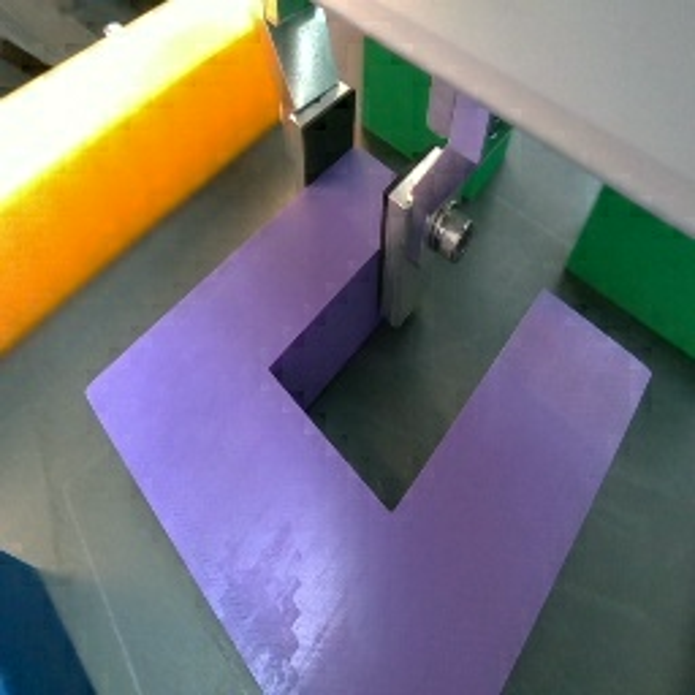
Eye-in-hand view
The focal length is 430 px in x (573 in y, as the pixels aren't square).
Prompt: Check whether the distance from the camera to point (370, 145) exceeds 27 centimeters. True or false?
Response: False.

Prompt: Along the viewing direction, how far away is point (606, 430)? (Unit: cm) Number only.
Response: 10.8

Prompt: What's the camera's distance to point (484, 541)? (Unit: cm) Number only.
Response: 9.6

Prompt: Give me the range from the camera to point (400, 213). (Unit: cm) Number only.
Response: 12.1

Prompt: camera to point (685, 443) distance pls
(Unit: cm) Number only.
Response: 13.0

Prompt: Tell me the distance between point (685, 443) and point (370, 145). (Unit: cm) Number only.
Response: 14.4

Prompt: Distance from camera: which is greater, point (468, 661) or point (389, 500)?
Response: point (389, 500)

